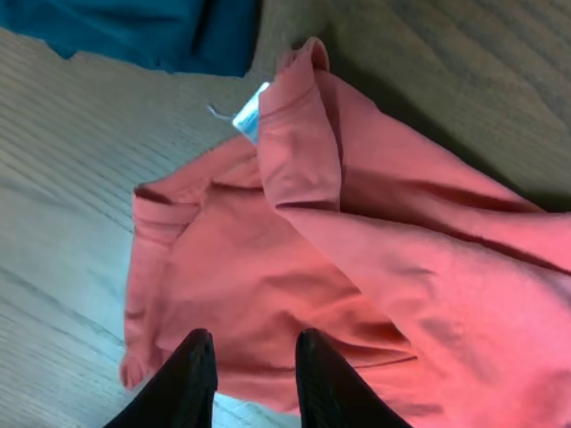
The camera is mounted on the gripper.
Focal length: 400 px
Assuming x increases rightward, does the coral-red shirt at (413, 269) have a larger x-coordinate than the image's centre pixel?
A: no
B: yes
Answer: B
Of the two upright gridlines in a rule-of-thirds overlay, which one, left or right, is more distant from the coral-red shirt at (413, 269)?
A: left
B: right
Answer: A
